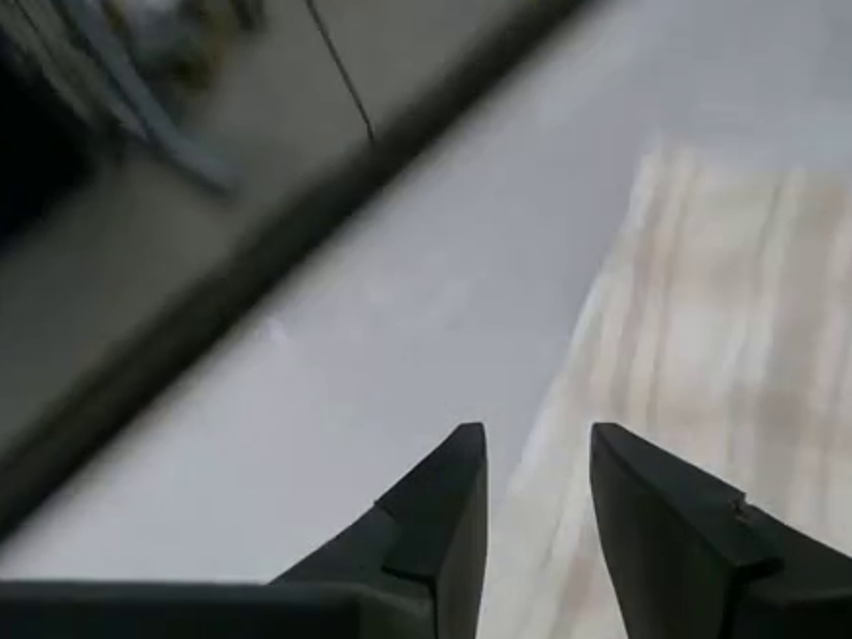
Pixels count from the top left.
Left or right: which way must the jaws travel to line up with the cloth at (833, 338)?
Right.
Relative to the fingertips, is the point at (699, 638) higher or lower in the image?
Lower.
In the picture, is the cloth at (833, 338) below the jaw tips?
No.
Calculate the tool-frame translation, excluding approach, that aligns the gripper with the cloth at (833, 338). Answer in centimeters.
Right 13.7cm and down 2.7cm.
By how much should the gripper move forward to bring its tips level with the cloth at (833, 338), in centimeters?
~15.1cm.
